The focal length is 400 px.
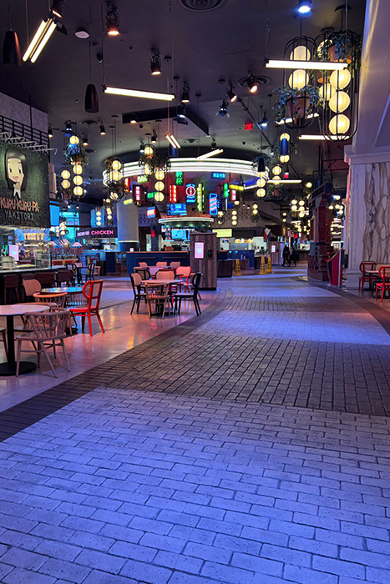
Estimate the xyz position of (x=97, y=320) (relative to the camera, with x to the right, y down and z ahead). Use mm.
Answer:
(-1942, 573, 7875)

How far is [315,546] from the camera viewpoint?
69.3 inches

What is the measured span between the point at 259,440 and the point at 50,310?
309 cm

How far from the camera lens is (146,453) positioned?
262 cm

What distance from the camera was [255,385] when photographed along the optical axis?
3979 mm

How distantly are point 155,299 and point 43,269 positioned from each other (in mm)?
4200

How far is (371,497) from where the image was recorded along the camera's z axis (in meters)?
2.13

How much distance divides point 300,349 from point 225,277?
14880 millimetres

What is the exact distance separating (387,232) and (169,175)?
40.3 feet

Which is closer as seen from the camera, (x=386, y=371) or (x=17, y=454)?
(x=17, y=454)

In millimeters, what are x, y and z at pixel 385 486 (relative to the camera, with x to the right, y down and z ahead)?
(1071, 1097, 2229)

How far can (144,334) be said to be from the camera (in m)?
6.46

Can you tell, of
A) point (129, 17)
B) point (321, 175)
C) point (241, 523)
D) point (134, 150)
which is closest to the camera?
point (241, 523)

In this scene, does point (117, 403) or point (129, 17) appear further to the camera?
point (129, 17)

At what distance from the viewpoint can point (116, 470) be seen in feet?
7.93

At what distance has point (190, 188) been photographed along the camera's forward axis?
20.9 metres

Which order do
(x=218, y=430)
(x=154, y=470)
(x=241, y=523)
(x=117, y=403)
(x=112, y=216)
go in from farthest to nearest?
1. (x=112, y=216)
2. (x=117, y=403)
3. (x=218, y=430)
4. (x=154, y=470)
5. (x=241, y=523)

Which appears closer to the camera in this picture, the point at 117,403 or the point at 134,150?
the point at 117,403

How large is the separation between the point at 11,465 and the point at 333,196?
15.9m

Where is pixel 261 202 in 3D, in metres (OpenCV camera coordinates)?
(5.24, -7.04, 31.08)

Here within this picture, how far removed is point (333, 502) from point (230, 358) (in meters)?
2.91

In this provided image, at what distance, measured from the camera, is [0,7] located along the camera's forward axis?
6824mm

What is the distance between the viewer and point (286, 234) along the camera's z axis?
41.1 m
